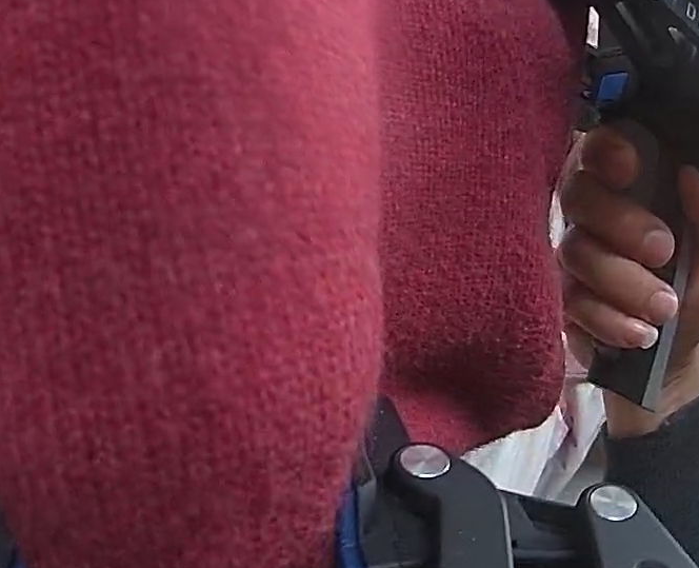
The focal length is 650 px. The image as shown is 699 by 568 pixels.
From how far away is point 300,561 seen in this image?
3.25 inches

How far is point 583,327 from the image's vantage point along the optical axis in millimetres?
284

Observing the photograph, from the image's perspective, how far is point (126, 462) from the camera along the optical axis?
0.240 feet

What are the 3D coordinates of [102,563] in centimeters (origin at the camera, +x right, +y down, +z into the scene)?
(-2.9, 3.6, 7.3)

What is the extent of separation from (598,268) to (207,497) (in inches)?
9.37

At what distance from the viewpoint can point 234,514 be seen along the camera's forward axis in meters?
0.077

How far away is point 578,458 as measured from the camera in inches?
30.97

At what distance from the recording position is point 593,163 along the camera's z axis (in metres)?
0.276

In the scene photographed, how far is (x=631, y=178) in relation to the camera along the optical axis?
10.43 inches

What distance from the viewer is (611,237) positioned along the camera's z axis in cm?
27.0

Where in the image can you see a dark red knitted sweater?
[164, 7]

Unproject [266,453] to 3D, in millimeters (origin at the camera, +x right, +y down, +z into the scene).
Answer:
(-9, 21, 79)
